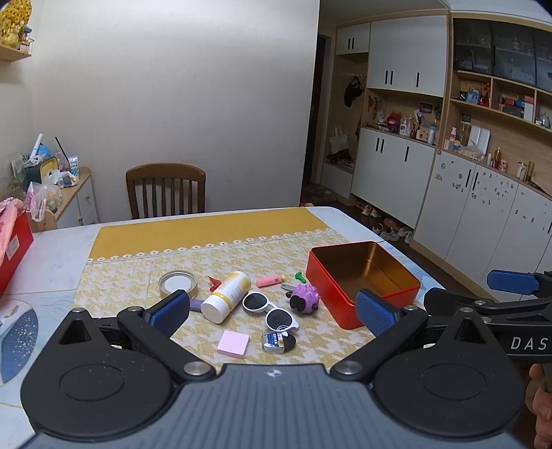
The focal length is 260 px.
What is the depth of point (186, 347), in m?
0.358
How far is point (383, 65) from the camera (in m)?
2.089
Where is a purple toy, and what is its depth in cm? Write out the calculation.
Position in the image: (305, 298)
Opposite edges: (302, 313), (306, 284)
Size in pixels = sqrt((306 - 302)^2 + (313 - 284)^2) = 29 px
Physical size ≈ 5.1 cm
Distance from the camera = focal length * physical size / size in pixels = 260 * 5.1 / 29 = 45.7 cm
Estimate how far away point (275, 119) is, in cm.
141.6
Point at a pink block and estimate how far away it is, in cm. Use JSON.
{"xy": [233, 343], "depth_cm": 36.7}
